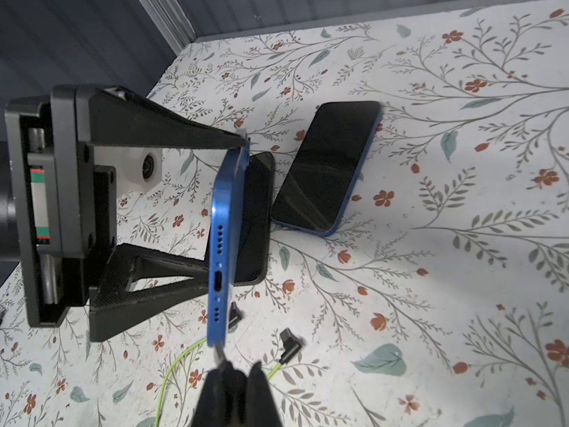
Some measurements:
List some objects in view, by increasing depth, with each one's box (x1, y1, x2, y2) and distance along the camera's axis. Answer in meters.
1. black smartphone: [233, 152, 275, 286]; 0.313 m
2. black smartphone: [271, 101, 381, 236]; 0.319 m

